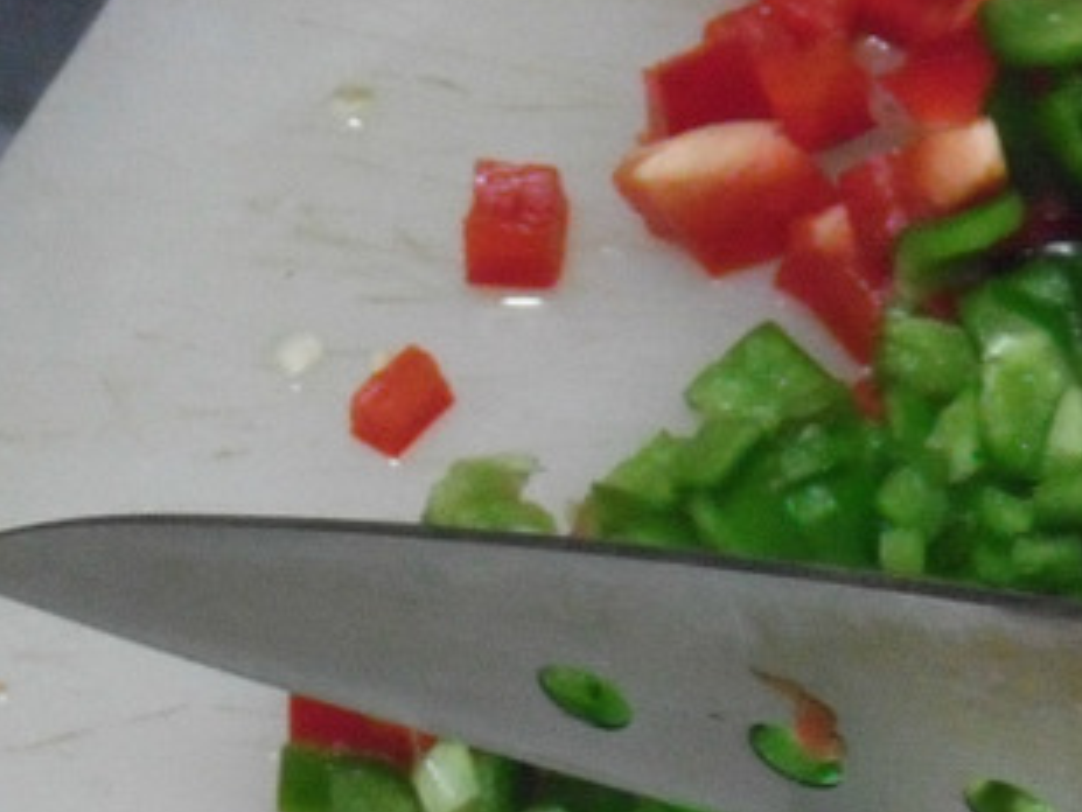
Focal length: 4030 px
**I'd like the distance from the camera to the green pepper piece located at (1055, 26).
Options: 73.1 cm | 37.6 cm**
37.6 cm

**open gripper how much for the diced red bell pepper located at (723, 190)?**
1.4 cm

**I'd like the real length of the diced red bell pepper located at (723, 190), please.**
2.1 cm

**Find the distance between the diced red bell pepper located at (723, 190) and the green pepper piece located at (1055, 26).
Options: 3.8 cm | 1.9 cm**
3.8 cm

